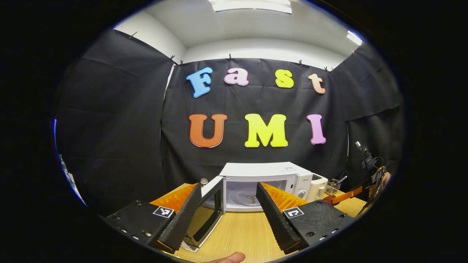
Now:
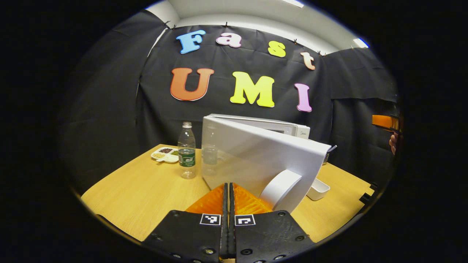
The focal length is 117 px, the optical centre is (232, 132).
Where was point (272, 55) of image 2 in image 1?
[281, 88]
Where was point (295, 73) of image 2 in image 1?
[306, 103]
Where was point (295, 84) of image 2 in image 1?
[307, 117]
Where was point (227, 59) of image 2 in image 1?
[238, 101]
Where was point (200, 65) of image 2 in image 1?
[213, 110]
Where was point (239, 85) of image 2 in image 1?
[252, 128]
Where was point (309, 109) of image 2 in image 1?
[323, 140]
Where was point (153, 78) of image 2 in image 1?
[172, 125]
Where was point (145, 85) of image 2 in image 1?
[166, 131]
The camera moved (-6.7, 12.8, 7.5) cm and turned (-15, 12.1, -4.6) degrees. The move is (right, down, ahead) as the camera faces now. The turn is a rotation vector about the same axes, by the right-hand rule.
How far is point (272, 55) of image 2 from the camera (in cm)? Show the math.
In image 1: (281, 88)
Lens distortion: too large to triangulate
Depth by eye ~ 79.0 cm
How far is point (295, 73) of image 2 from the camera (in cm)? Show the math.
In image 1: (306, 103)
Lens distortion: too large to triangulate
Depth by eye ~ 82.0 cm
